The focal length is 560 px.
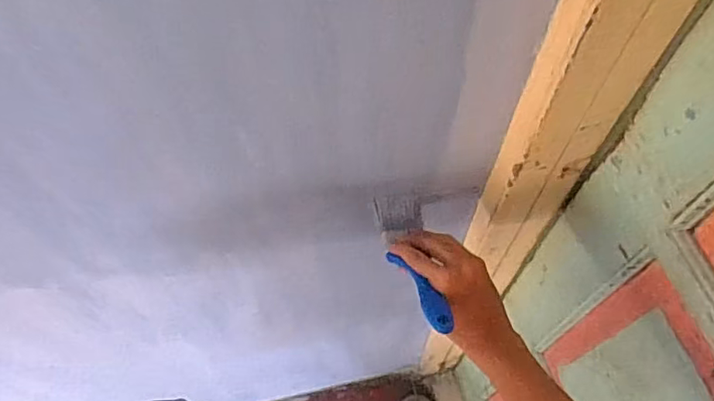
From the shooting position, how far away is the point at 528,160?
0.52 meters

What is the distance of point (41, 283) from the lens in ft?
1.91

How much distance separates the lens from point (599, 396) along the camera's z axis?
68.2 cm

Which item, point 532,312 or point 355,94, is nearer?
point 355,94

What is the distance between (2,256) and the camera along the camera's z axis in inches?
21.10

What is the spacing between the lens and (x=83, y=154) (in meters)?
0.43

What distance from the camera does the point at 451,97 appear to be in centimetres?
47.4

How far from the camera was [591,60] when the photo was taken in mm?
405

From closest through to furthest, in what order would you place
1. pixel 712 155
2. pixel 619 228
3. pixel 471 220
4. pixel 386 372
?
1. pixel 712 155
2. pixel 619 228
3. pixel 471 220
4. pixel 386 372

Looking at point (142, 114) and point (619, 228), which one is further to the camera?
point (619, 228)

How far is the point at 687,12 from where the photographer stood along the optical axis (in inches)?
15.08

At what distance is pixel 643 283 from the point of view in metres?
0.54

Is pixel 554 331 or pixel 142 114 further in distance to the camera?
pixel 554 331

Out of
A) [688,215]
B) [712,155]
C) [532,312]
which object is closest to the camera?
[712,155]

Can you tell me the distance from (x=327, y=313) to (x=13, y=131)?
0.58 m

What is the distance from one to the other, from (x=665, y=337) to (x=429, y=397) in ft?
2.92

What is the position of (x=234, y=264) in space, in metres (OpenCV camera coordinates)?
(-0.146, 0.076, 0.660)

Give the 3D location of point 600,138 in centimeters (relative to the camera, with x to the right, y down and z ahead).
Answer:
(22.5, -5.7, 51.4)

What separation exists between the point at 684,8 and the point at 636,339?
0.35 m

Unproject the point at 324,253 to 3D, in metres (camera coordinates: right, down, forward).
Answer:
(-0.042, 0.067, 0.702)

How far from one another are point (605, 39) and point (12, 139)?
0.43 meters

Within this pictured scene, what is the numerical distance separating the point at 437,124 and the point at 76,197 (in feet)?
1.06

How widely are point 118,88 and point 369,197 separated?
294 mm
